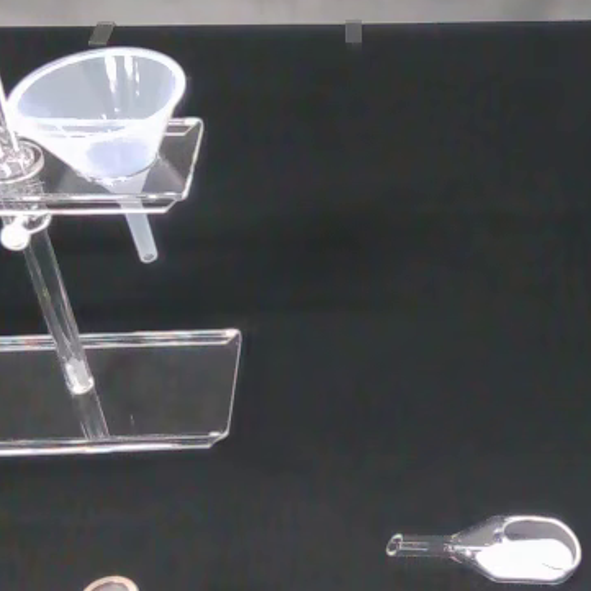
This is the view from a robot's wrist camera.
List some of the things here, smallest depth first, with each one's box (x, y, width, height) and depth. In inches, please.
- white plastic funnel: [7, 47, 180, 215]; 21.4 in
- glass weighing scoop: [386, 516, 195, 68]; 22.0 in

